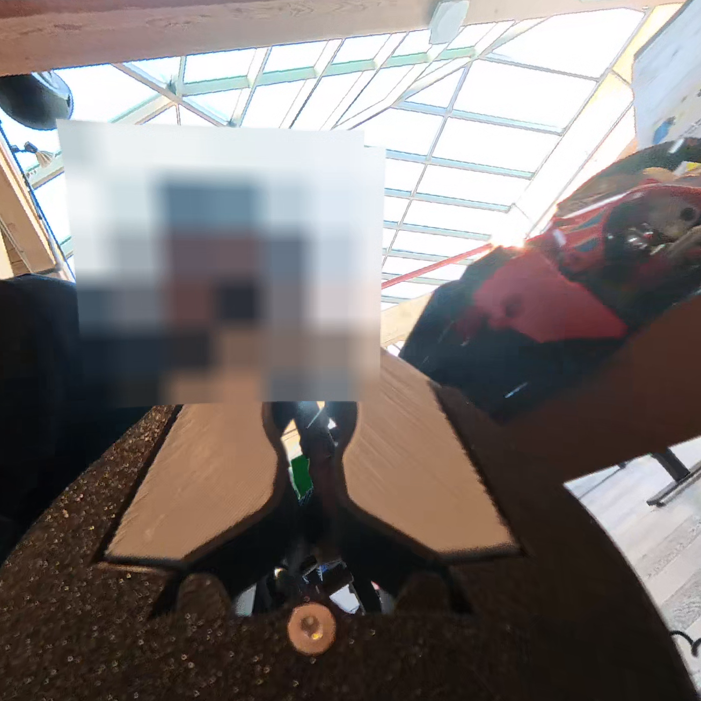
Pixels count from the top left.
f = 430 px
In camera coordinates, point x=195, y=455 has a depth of 7.7 cm.
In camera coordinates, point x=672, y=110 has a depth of 67.2 cm.
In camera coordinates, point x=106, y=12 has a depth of 172.7 cm.
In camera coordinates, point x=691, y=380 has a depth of 12.5 cm.
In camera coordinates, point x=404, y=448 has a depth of 8.3 cm.
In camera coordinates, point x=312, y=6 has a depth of 220.9 cm.
